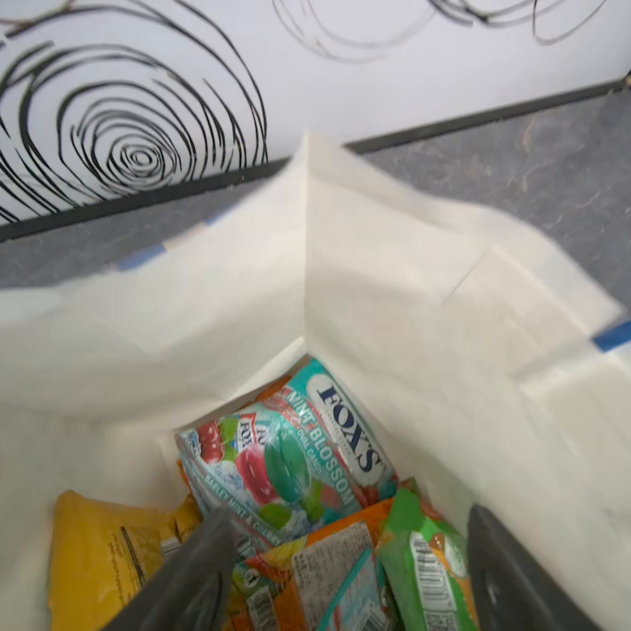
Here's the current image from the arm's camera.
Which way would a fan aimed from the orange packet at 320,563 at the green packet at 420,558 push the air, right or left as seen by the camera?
right
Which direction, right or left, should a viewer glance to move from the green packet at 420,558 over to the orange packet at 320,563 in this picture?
left
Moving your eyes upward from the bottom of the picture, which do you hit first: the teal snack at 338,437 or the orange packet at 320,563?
the orange packet
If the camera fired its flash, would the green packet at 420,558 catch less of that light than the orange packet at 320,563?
no
